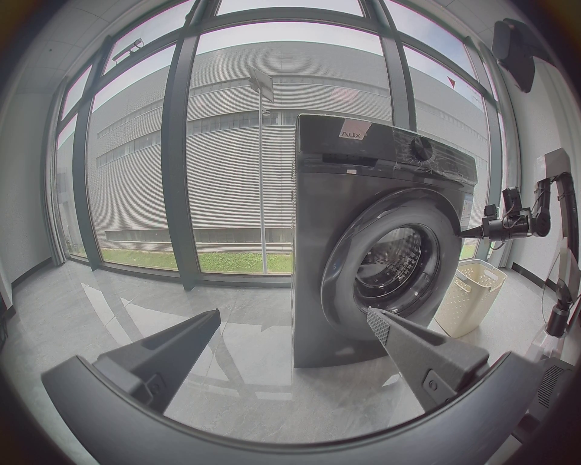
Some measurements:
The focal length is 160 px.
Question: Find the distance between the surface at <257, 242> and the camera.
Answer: approx. 104.8 centimeters

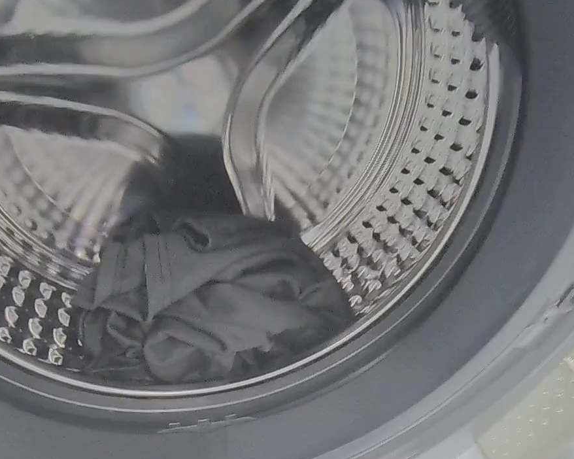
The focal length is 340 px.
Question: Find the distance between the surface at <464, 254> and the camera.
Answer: approx. 17.4 centimeters

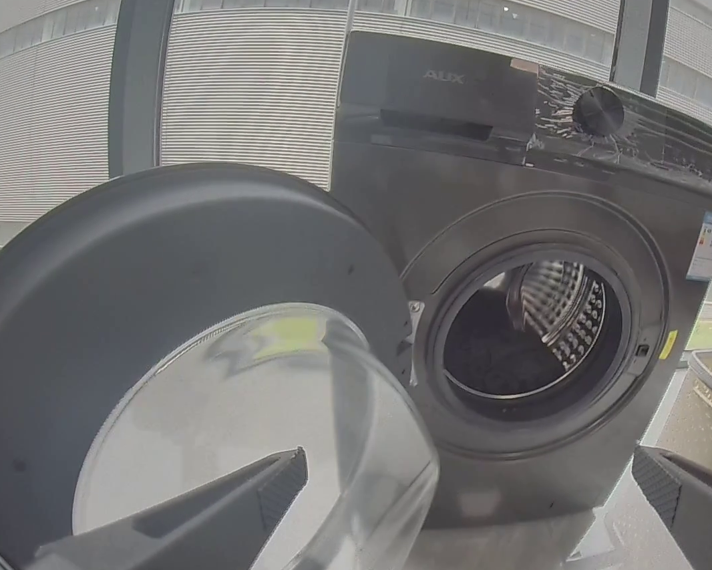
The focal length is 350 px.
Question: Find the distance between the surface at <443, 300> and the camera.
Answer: approx. 42.7 centimeters

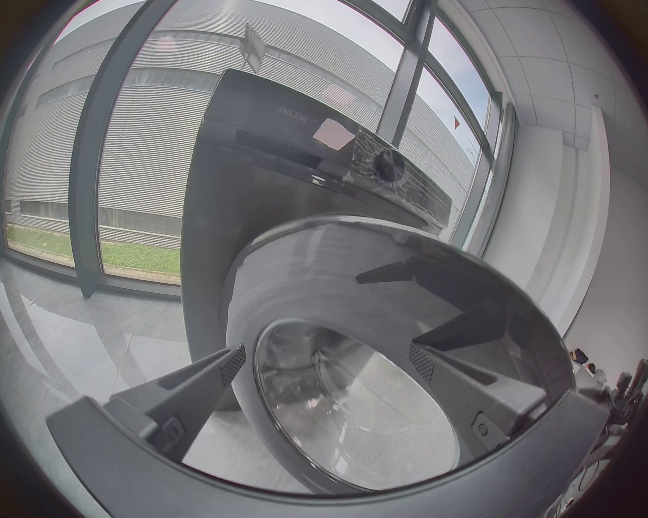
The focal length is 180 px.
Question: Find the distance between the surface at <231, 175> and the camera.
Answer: approx. 19.6 centimeters

